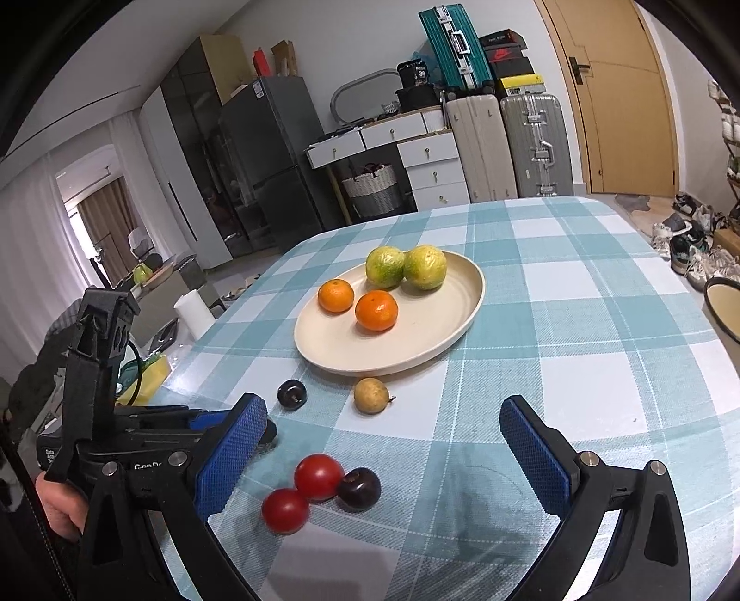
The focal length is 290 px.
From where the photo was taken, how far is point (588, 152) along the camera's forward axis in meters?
1.477

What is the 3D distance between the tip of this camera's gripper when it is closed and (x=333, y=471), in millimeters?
69

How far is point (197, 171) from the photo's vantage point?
2.317 metres

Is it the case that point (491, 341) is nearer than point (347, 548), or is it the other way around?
point (347, 548)

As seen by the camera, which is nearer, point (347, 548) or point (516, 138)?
point (347, 548)

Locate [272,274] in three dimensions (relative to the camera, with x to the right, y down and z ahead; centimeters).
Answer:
(-23.7, -9.7, 57.0)

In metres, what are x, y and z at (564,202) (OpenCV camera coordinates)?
(0.369, -0.239, 0.454)

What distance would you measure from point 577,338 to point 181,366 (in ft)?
1.747

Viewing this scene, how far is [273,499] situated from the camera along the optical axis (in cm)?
14.2

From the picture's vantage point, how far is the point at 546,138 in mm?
1229

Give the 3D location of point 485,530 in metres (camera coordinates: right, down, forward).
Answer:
(0.059, 0.120, 0.122)

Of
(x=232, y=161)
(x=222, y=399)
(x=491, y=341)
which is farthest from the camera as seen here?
(x=232, y=161)

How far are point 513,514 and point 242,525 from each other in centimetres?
19.2

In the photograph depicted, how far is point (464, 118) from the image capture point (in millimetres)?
1360

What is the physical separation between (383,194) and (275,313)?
1789mm

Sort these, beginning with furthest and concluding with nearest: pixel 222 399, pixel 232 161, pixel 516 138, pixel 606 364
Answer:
1. pixel 232 161
2. pixel 516 138
3. pixel 222 399
4. pixel 606 364

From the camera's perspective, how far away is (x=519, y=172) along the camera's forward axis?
144.6 centimetres

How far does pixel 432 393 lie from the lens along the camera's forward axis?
217 millimetres

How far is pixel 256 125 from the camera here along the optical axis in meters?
1.706

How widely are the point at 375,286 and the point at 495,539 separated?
308mm

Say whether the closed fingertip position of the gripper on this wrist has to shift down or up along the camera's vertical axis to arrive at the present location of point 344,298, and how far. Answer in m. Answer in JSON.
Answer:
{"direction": "up", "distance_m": 0.061}

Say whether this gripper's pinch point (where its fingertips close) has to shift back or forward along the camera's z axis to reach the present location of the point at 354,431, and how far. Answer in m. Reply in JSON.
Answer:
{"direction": "forward", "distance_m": 0.080}

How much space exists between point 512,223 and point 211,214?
326.4 cm

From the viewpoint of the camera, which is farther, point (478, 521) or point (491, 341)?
point (491, 341)

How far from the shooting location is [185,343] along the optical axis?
0.700 metres

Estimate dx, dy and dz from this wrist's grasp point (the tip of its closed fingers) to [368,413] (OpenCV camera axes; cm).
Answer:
(-1.3, 3.9, 9.0)

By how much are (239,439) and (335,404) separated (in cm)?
15.7
